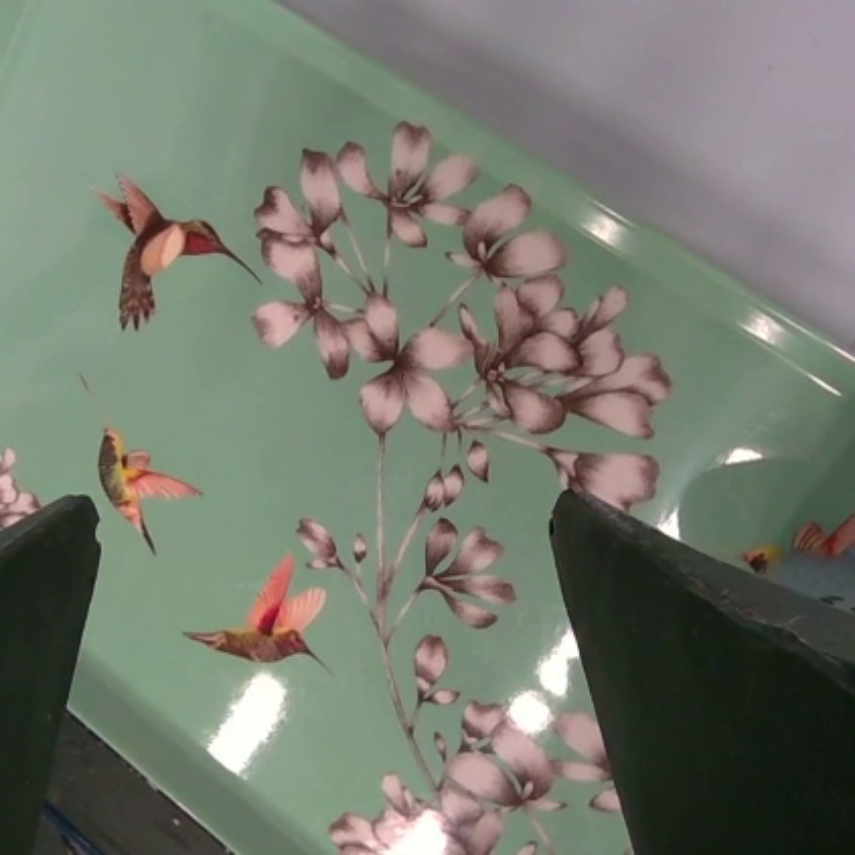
Distance from the jaw tips to the green flowered tray at x=331, y=647 along the approach axis?
Answer: 5.3 cm
